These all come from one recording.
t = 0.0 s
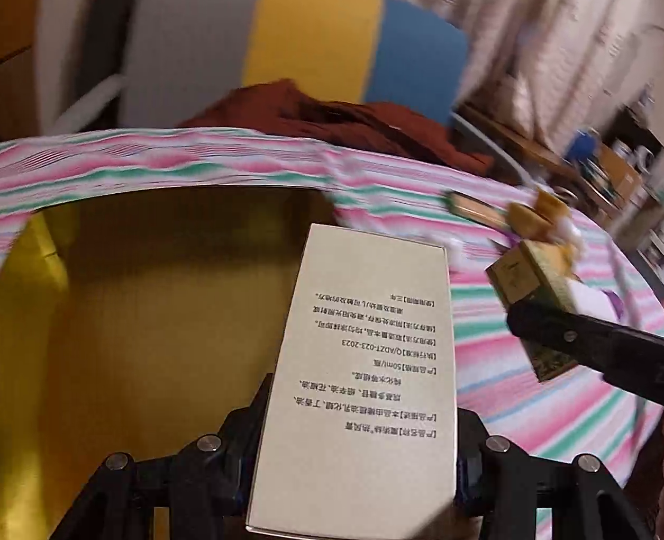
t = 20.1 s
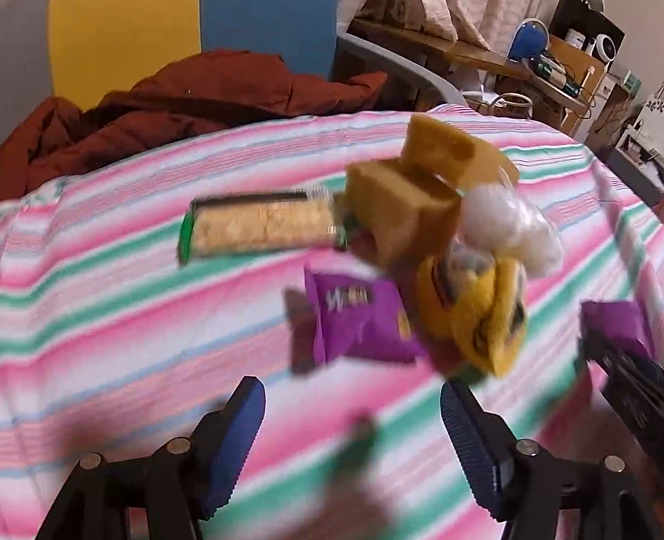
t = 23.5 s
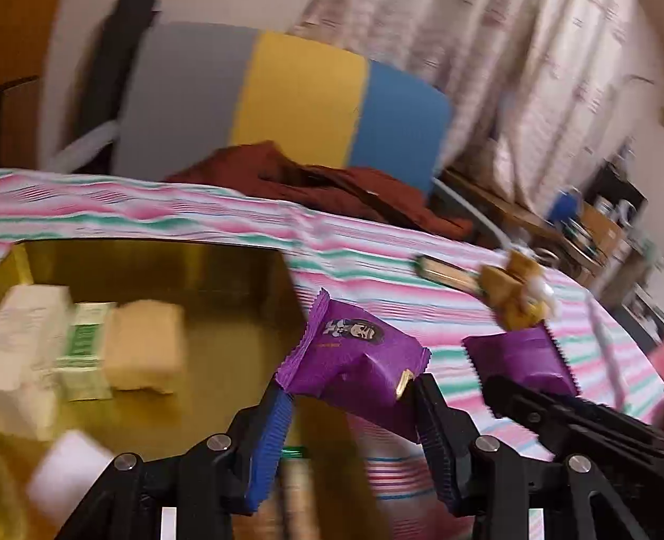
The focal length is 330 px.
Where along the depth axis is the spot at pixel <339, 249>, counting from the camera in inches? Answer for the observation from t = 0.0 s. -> 4.2
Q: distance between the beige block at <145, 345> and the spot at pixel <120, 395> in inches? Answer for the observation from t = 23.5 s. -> 1.7
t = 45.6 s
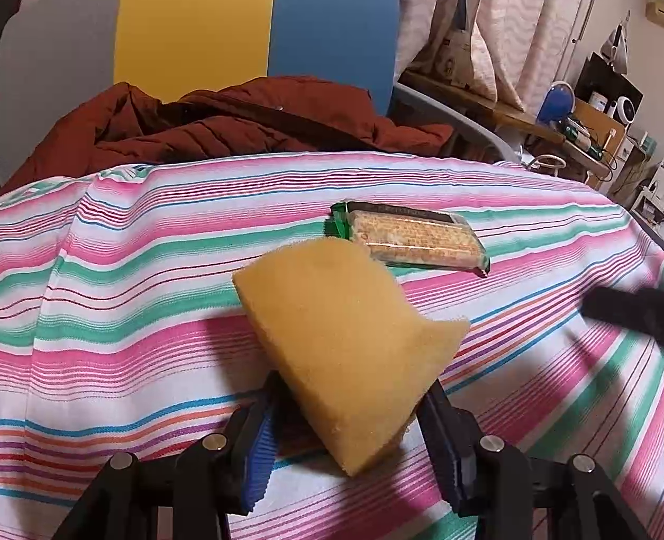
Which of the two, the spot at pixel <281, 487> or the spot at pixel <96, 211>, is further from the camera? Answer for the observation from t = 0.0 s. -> spot at pixel <96, 211>
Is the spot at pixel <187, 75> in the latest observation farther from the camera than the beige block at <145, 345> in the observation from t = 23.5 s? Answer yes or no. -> Yes
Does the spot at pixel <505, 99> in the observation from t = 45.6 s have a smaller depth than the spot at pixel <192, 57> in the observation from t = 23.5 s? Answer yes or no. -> No
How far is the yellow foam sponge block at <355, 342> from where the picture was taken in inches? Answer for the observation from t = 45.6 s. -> 3.7
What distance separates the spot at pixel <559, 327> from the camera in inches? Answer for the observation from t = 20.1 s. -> 7.6
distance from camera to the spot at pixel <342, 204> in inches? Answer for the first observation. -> 13.9
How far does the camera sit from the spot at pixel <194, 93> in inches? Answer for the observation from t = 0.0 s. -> 30.6
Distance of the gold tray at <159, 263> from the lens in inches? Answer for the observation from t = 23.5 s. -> 10.2
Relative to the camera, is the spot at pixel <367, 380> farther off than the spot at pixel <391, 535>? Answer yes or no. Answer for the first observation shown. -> Yes
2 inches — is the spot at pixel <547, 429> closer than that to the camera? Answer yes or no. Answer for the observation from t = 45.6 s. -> No
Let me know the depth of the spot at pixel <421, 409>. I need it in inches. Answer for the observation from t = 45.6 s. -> 3.8
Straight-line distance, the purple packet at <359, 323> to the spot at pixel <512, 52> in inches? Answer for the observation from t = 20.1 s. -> 70.8
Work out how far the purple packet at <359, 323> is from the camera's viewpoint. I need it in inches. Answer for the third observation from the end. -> 5.8
